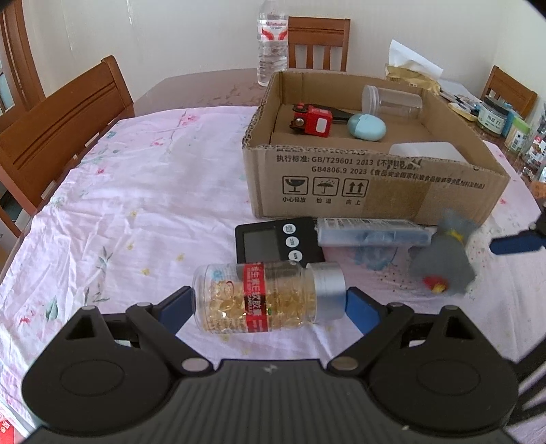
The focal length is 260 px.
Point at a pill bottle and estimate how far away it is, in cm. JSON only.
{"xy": [262, 296], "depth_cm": 13.1}
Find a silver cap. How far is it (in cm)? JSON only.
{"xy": [330, 290], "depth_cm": 13.4}
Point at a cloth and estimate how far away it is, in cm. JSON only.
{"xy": [154, 204], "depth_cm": 24.5}
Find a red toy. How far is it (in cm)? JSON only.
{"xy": [313, 121], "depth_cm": 27.6}
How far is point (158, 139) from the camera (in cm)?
33.6
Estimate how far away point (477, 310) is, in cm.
15.8
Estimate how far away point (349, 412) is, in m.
0.042
